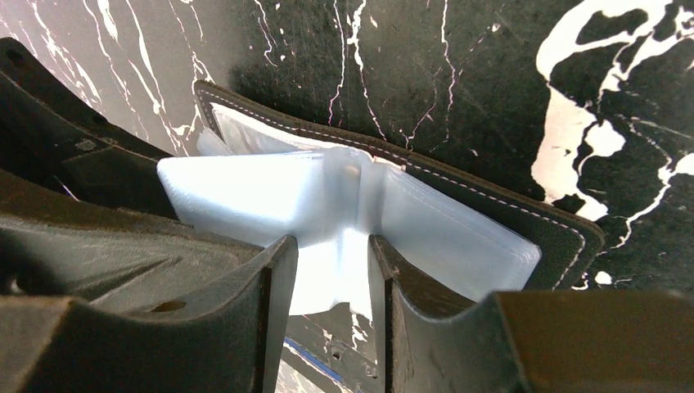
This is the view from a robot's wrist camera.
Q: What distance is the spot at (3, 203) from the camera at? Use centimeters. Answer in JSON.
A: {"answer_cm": 9.7}
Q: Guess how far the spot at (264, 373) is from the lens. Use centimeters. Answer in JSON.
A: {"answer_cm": 9.8}
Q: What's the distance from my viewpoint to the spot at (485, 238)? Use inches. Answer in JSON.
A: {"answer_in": 4.3}
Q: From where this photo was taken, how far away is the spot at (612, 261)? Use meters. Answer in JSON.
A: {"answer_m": 0.096}
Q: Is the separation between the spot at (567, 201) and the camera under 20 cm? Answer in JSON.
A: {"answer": true}
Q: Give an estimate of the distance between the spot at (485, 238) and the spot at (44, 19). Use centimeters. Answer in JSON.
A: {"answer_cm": 30.4}
